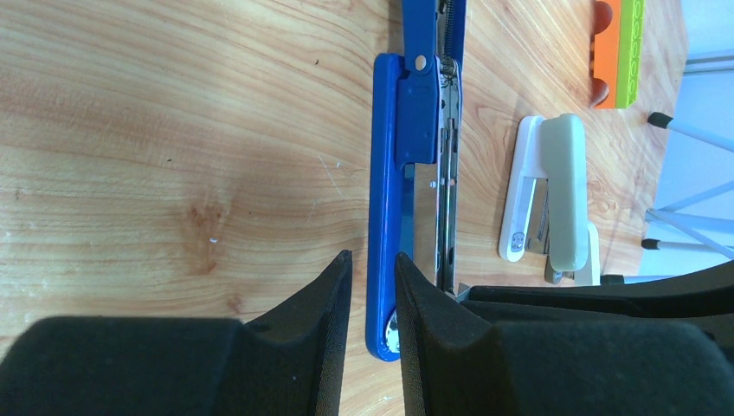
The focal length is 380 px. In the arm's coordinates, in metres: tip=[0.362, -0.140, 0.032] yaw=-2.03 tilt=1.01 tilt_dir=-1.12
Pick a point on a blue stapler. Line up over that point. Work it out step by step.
Blue stapler: at (416, 100)
Going straight down, the gripper lands at: (334, 247)
Error right in the image ≈ 0.025 m
Error up in the image ≈ 0.064 m
Image right, in the arm's axes = (cos(yaw), sin(yaw)) = (cos(-2.03), sin(-2.03)) = (-0.443, -0.896)
Image up, in the arm's axes = (-sin(yaw), cos(yaw)) = (0.896, -0.443)
Move = error right · image right + error up · image up = 0.025 · (-0.443, -0.896) + 0.064 · (0.896, -0.443) = (0.046, -0.051) m
Target = tip + move = (0.362, -0.140) + (0.046, -0.051) = (0.408, -0.191) m
Length of the move = √(0.046² + (-0.051)²) = 0.069 m
Lined up already (within 0.02 m)? 0.069 ≥ 0.02, so no
